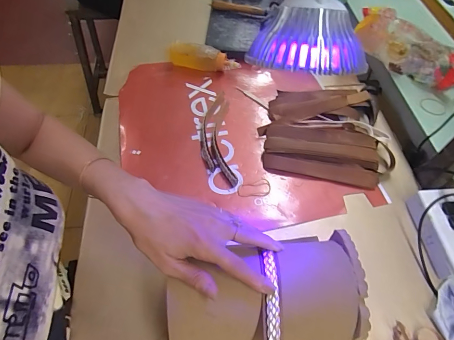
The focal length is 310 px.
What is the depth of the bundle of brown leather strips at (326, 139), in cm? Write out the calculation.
Edges: (262, 158), (395, 158)
Physical span: about 23.2 cm
Span in the image = 395 - 262 = 133 px
Depth = focal length * physical span / span in the image = 310 * 23.2 / 133 = 54.1 cm
